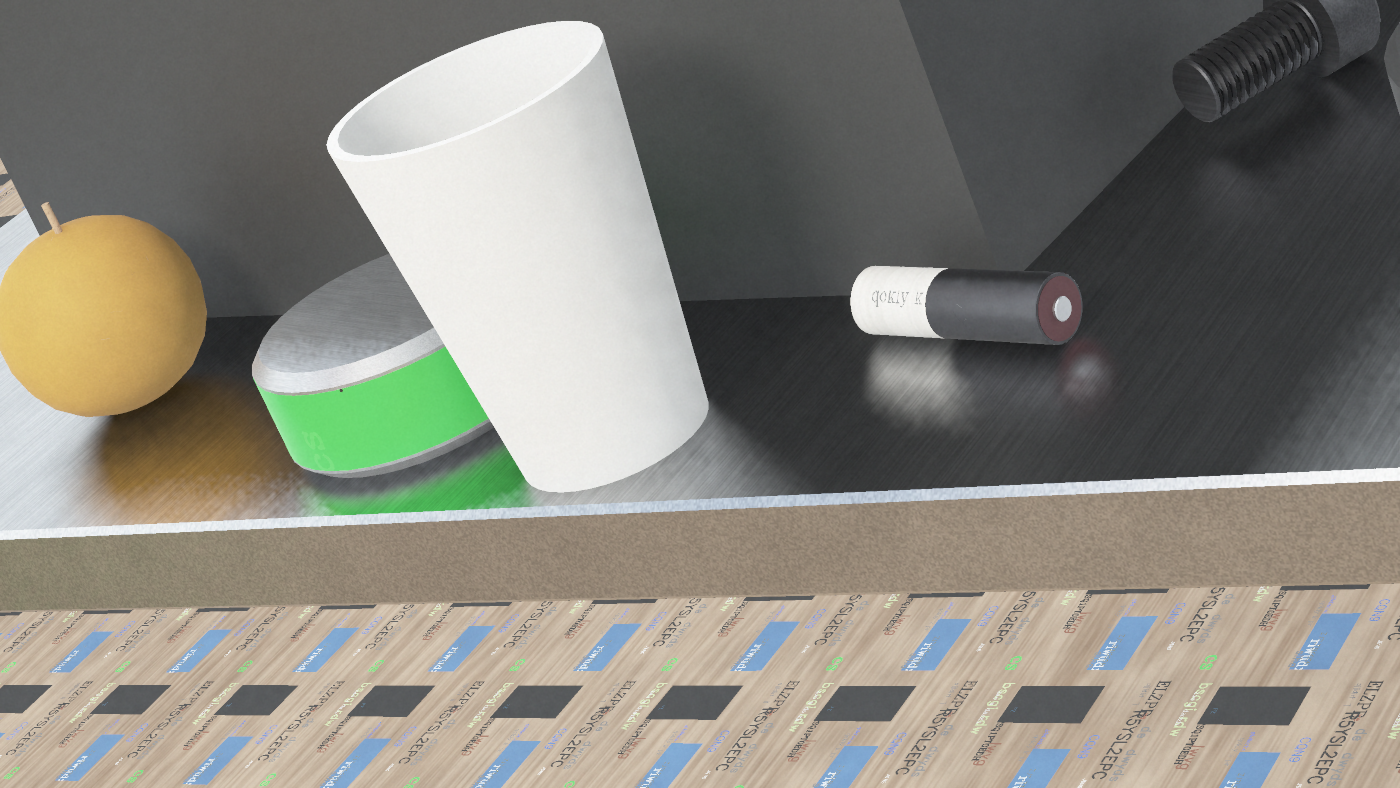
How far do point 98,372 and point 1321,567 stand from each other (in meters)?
0.424

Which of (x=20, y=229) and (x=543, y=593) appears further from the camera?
(x=20, y=229)

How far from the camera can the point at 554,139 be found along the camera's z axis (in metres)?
0.746

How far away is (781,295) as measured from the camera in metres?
0.856

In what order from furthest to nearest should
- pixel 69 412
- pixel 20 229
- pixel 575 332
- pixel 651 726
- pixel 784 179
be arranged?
pixel 651 726
pixel 20 229
pixel 69 412
pixel 784 179
pixel 575 332

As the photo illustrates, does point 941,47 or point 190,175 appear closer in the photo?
point 941,47

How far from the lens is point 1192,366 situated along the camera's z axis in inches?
28.60

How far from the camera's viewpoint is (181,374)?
96.4 cm

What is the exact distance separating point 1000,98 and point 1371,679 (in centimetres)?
124.6

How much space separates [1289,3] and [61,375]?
0.390 m

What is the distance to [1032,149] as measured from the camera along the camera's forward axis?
32.07 inches

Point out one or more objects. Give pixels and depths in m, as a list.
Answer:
- battery (967, 304): 0.771 m
- cup (533, 248): 0.755 m

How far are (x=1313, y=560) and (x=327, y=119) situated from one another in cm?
38.0

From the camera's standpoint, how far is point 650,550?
0.778 m

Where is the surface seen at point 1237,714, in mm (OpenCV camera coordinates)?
(353, 210, 1989)

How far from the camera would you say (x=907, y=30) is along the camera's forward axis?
30.52 inches

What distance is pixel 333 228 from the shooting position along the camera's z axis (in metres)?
0.958

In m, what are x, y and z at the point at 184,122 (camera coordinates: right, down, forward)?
(-0.166, -0.087, 0.973)
